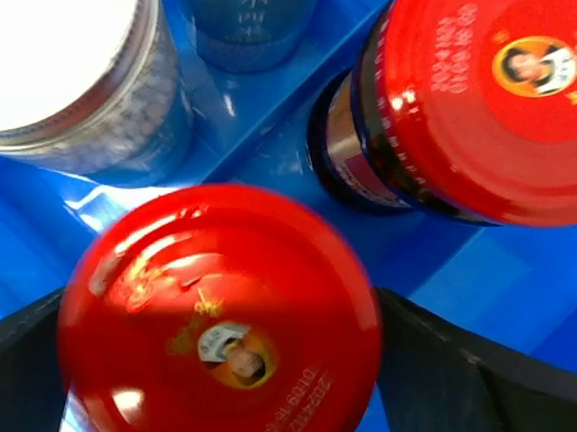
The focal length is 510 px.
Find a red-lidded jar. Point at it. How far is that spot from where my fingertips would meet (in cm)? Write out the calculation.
Where the fingertips would meet: at (222, 297), depth ≈ 14.9 cm
Red-lidded jar: at (219, 321), depth ≈ 9.7 cm
Ahead = object depth − fingertip depth = 9.7 − 14.9 = -5.2 cm
Right of the fingertips ≈ -0.1 cm
Down from the fingertips ≈ -0.3 cm
Total distance = √(ahead² + right² + down²) = √((-5.2)² + (-0.1)² + (-0.3)²) = 5.2 cm
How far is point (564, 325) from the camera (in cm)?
23.2
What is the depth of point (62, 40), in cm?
8.8
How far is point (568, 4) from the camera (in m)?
0.098
